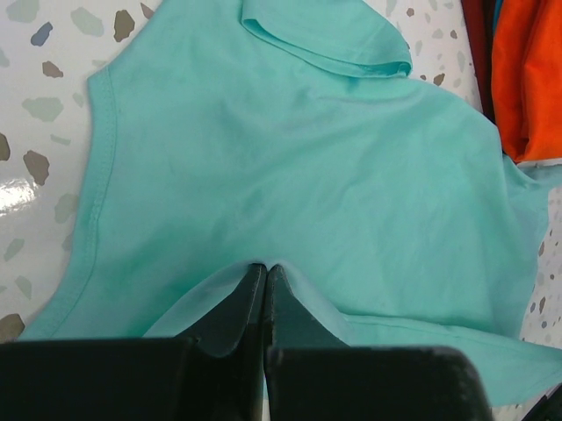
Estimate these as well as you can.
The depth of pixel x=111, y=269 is 0.232 m.
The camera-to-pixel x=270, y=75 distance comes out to 0.269 m.
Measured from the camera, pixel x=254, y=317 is 0.088 m away.
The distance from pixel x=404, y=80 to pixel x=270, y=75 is 0.141 m.
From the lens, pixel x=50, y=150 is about 0.208 m away.
